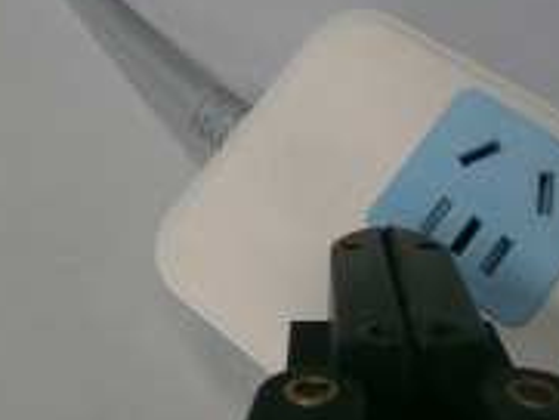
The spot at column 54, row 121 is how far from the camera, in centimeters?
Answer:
Approx. 18.3 centimeters.
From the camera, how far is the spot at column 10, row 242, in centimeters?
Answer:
Approx. 17.5 centimeters.
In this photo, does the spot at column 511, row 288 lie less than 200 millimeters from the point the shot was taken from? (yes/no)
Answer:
Yes.
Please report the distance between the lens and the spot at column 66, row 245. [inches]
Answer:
Approx. 6.7 inches.
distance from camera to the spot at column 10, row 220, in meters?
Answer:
Approx. 0.177 meters.
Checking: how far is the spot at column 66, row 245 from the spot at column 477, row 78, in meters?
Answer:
Approx. 0.106 meters.
